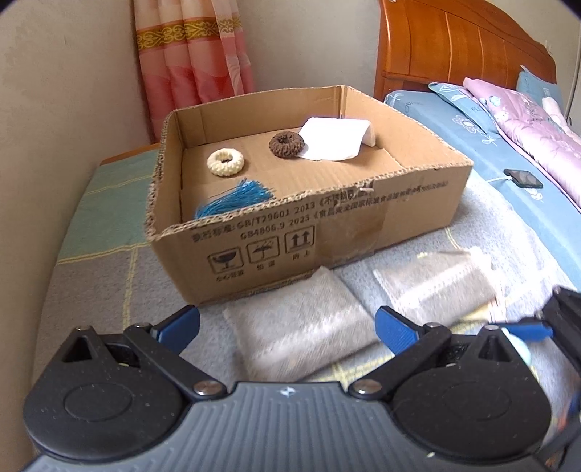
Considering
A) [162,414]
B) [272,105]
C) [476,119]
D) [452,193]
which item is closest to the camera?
[162,414]

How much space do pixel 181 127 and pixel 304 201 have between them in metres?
0.26

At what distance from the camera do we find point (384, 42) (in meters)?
0.87

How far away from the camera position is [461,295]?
0.16 m

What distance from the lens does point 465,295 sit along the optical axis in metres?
0.16

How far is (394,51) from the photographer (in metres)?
0.87

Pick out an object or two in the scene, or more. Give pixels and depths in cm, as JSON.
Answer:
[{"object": "bed", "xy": [472, 138], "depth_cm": 69.8}]

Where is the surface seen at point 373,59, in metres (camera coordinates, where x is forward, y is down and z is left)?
(1.051, -0.895, -0.416)

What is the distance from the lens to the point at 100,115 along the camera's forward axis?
0.37 meters

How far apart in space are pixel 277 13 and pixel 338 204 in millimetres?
1144

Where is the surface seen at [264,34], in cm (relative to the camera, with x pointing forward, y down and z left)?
(88.3, -87.2, 9.7)

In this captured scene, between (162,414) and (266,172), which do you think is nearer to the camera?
(162,414)

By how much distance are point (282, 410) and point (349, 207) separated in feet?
0.46

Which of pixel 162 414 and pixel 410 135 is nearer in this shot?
pixel 162 414

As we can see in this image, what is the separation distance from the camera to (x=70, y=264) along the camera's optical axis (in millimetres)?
221

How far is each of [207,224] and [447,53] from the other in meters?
1.42

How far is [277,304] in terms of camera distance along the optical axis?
17.8cm

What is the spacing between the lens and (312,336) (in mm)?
161
